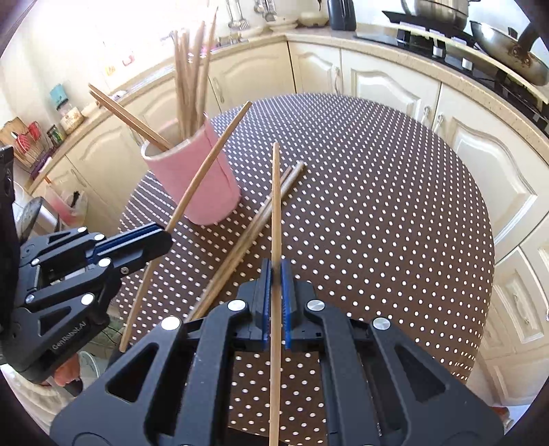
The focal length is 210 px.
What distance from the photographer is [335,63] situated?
65.7cm

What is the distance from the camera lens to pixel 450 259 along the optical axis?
0.191 metres

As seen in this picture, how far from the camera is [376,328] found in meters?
0.063

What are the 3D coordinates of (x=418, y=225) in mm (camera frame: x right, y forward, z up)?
(181, 225, -16)

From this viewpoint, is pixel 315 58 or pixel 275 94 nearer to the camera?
pixel 315 58

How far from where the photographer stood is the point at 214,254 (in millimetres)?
249

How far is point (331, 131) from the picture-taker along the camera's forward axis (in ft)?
1.149

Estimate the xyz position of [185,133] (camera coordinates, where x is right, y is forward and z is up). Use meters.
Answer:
(-0.101, 0.214, 0.089)

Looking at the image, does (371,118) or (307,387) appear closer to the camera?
(307,387)

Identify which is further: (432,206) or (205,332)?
(432,206)

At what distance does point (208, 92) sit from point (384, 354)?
3.727 ft

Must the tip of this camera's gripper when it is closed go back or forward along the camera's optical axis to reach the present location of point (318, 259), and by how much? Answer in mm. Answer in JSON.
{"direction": "forward", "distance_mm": 98}

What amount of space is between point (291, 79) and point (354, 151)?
936 millimetres

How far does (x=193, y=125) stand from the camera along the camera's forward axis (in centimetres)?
21.0

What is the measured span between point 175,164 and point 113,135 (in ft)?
3.332

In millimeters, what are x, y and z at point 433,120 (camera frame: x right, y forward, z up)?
(441, 428, 258)

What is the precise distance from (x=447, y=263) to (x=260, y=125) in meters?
0.398

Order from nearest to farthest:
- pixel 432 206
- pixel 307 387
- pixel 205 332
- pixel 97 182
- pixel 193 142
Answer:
pixel 205 332, pixel 307 387, pixel 193 142, pixel 432 206, pixel 97 182

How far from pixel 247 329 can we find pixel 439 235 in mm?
260

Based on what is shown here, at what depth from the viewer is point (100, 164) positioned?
0.857m

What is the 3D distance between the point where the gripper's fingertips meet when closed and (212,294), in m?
0.124

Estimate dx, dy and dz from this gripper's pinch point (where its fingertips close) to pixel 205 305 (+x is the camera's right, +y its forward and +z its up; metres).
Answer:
(-0.079, 0.081, -0.067)

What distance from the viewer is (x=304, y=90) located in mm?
979

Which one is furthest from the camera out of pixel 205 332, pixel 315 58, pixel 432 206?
pixel 315 58

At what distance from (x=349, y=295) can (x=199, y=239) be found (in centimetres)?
19.6

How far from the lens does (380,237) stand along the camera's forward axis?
0.747 ft

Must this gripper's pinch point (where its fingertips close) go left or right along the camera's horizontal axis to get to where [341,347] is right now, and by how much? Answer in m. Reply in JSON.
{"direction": "right", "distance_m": 0.020}
